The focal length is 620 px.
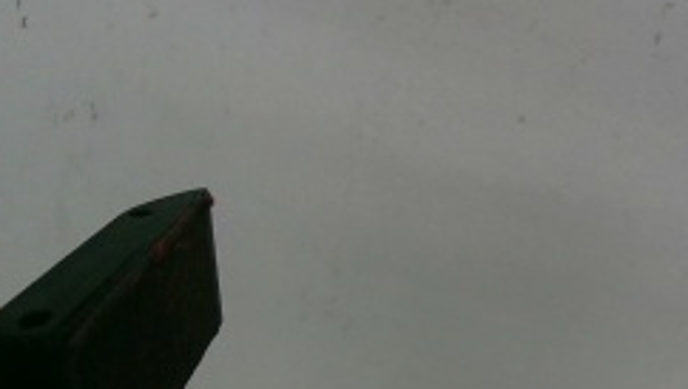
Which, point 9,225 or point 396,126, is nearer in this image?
point 396,126

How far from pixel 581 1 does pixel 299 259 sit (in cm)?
16.1

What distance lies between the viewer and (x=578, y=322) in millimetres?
246

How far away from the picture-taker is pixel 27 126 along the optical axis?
313 millimetres

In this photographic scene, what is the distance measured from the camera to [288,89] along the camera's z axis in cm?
27.1

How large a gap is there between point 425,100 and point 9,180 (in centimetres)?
20.7

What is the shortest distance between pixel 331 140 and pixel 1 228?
17.6cm

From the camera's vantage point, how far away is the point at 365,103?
261mm

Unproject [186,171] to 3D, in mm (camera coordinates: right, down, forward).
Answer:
(-70, -11, 291)

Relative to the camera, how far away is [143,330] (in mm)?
77

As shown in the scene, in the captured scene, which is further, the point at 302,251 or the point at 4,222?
the point at 4,222

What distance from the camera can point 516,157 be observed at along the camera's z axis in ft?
0.80

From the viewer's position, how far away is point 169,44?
0.28 meters

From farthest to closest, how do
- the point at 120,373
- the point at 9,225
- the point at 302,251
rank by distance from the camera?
the point at 9,225
the point at 302,251
the point at 120,373

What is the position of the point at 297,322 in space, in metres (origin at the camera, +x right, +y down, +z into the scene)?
(-0.020, 0.058, 0.285)

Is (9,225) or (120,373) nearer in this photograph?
(120,373)

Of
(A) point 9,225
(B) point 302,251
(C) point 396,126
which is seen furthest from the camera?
(A) point 9,225

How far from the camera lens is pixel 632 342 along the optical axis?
24.0 centimetres

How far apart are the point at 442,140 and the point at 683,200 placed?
99 mm

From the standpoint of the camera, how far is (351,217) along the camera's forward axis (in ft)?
0.89

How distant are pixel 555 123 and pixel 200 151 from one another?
0.512ft

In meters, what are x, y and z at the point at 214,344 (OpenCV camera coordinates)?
(-0.059, 0.070, 0.300)

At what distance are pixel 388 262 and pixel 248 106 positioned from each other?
0.300 ft
